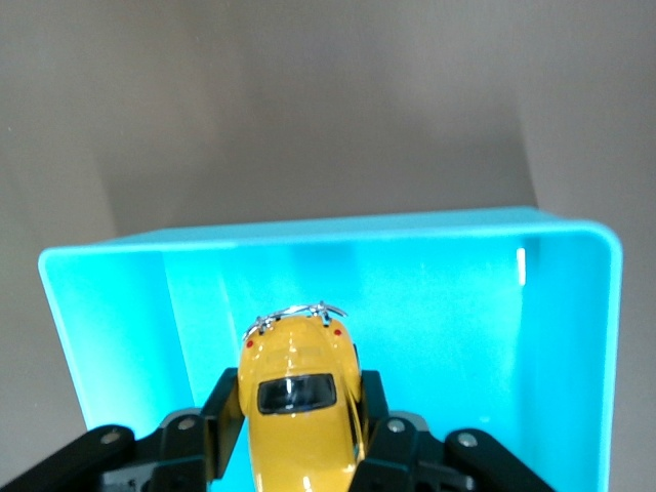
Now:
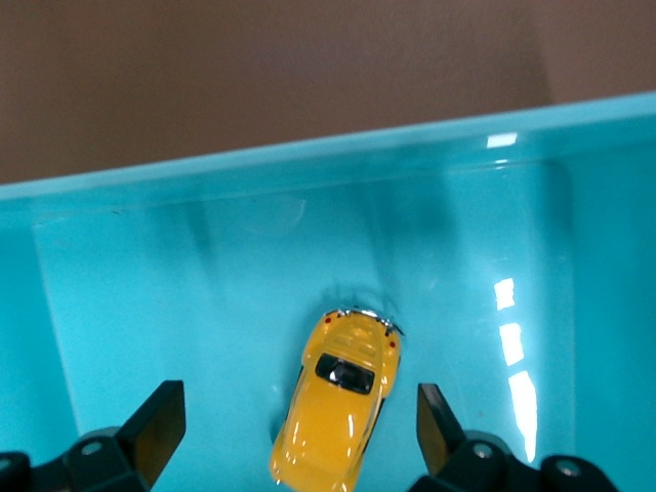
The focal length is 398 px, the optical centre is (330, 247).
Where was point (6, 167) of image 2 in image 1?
[141, 195]
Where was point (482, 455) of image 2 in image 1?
on the gripper
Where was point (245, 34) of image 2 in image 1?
[316, 112]
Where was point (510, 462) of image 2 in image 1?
on the gripper
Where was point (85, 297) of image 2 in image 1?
[196, 286]
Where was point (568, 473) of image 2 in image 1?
on the gripper
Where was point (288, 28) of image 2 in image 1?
[346, 110]
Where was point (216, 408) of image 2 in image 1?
hidden
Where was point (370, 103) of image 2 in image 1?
[402, 163]
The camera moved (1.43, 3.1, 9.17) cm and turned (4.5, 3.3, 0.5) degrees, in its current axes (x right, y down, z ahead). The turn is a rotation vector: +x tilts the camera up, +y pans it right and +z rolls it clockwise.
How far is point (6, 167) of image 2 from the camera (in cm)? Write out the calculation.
Match in image 1: (141, 195)
Lens distortion: small
With the camera's turn undone = (141, 195) rotated by (-4.5, -3.3, -0.5) degrees = (113, 227)
Disparity in x = 113 - 6 = 107 px
Pixels from centre = 113 - 330 = -217 px
Depth = (focal length * move right - pixels from centre * move ahead) / disparity = (398 * 1.43 - (-217) * 9.17) / 107 = (569.14 - (-1989.89)) / 107 = 2559.03 / 107 = 23.9 cm
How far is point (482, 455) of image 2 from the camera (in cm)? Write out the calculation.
Match in image 1: it moves with the camera, so can't triangulate
Estimated depth: about 10.1 cm
